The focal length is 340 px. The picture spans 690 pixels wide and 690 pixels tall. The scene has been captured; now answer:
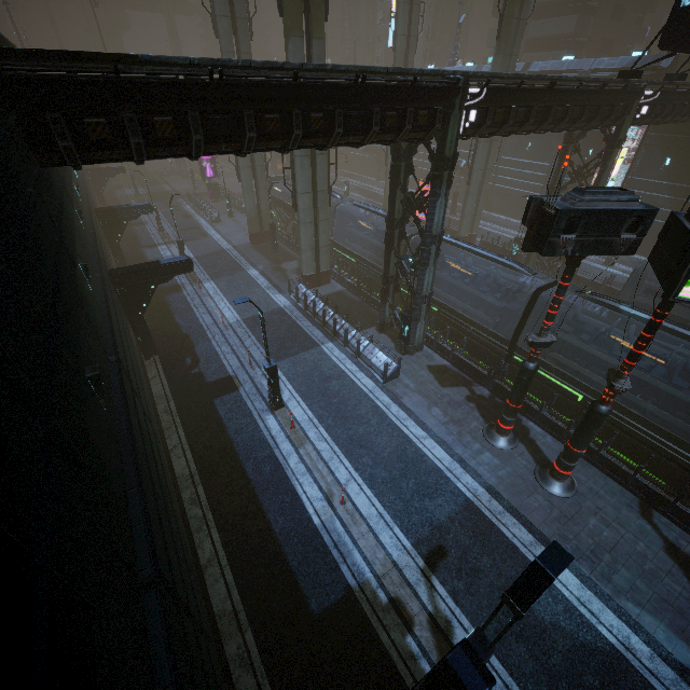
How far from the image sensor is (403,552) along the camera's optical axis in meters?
10.8

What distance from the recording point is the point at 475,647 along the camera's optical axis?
7.01 meters

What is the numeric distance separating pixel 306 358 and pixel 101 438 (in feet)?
43.2

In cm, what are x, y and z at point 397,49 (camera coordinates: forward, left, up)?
(3023, -458, 2594)

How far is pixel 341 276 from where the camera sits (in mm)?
25281

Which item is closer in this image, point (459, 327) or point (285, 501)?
point (285, 501)

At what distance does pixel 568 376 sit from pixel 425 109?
39.0ft

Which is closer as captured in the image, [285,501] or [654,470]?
[285,501]

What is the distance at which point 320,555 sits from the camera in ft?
35.0

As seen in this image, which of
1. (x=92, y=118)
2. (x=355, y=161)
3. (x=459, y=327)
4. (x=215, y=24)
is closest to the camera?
(x=92, y=118)

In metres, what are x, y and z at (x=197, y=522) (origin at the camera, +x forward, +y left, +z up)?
(11.48, 4.90, -5.90)

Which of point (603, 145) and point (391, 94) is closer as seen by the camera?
point (391, 94)

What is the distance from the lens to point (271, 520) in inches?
455

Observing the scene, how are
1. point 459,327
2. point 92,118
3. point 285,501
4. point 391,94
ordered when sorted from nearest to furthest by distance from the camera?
point 92,118 → point 391,94 → point 285,501 → point 459,327

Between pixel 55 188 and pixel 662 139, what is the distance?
39.2 m

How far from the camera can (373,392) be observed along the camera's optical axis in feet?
54.1

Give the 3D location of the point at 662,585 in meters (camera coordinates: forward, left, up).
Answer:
(10.09, -9.29, -7.05)

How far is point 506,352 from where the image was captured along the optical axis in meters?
16.8

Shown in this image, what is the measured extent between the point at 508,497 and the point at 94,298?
15116 mm

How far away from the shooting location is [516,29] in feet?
76.4

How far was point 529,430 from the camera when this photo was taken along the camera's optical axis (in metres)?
14.7

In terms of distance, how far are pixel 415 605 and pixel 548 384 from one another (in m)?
10.7

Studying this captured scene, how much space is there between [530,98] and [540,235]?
8107 millimetres
